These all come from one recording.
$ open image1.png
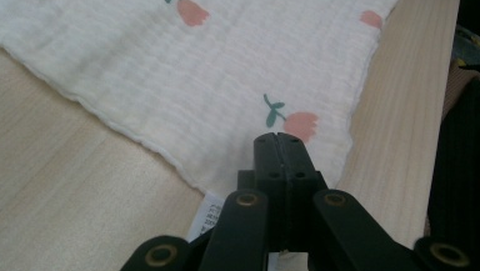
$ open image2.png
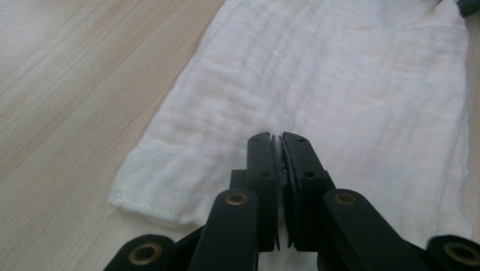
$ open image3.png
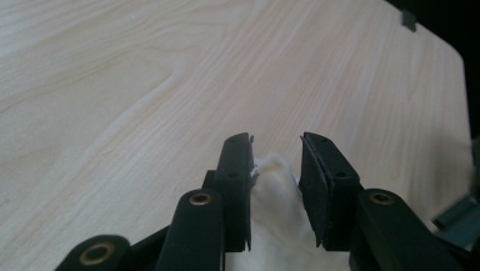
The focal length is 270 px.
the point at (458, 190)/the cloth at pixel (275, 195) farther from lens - the point at (458, 190)
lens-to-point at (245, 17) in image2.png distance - 0.15 metres
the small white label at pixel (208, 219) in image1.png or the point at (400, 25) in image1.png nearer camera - the small white label at pixel (208, 219) in image1.png
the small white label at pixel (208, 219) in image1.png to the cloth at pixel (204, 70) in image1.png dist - 0.07 metres
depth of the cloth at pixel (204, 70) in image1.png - 0.13 metres
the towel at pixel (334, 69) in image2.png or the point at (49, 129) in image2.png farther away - the towel at pixel (334, 69) in image2.png
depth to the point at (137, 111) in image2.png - 0.12 metres
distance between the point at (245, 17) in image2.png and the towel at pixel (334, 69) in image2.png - 0.05 metres
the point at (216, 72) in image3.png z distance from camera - 0.18 metres
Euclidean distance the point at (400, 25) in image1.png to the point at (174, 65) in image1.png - 0.15 metres
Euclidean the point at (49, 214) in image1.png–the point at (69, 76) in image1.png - 0.05 metres
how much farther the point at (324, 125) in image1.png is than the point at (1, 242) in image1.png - 0.05 metres
